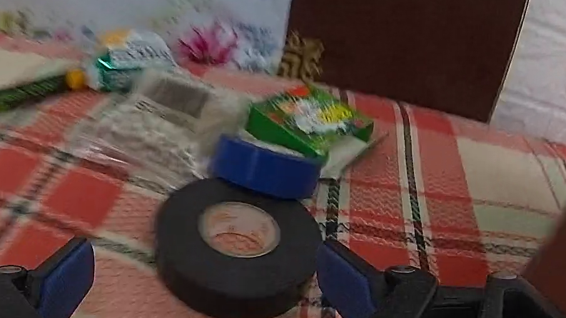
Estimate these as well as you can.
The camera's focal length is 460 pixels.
A robot ignoring depth compares the image sizes of the black tape roll at (237,267) and the green packet at (305,120). Would it overestimate or underestimate the true size of the black tape roll at (237,267) relative to the green packet at (305,120)?
=> Overestimate
Switching sharp focus from the green packet at (305,120) to the black tape roll at (237,267), should the focus distance move nearer or farther?
=> Nearer
